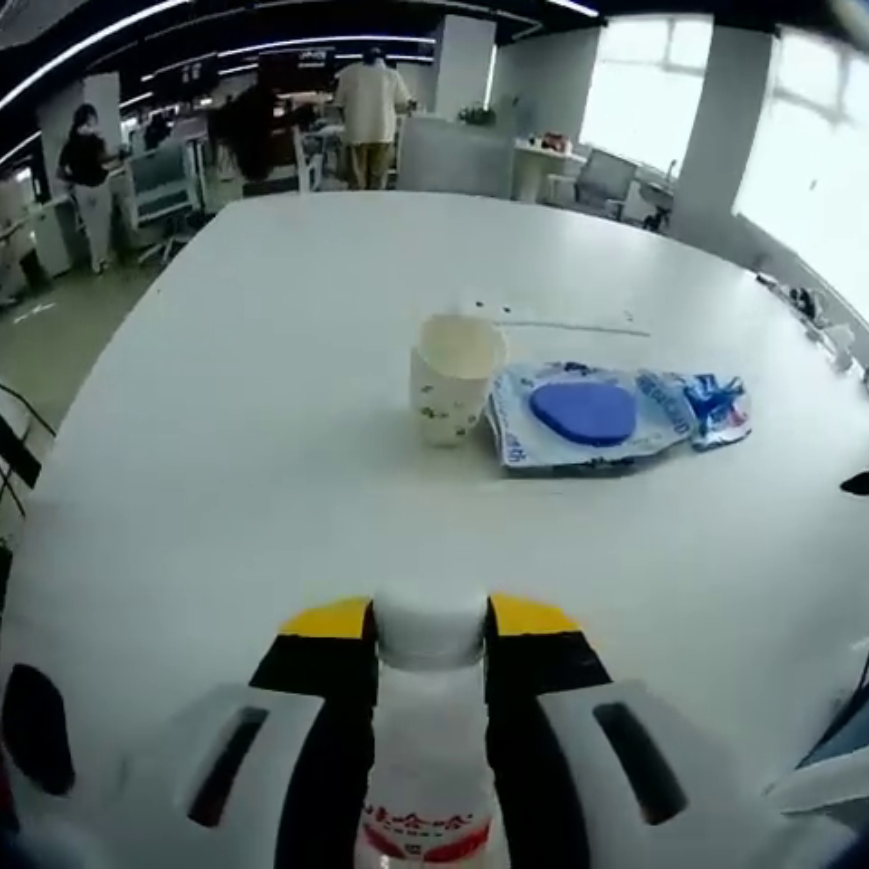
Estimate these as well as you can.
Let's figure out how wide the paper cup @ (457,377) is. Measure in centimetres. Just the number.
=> 5.3
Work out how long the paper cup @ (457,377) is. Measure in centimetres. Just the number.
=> 9.8
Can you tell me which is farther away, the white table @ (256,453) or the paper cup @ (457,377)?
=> white table
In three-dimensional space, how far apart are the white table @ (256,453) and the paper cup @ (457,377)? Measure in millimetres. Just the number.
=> 163
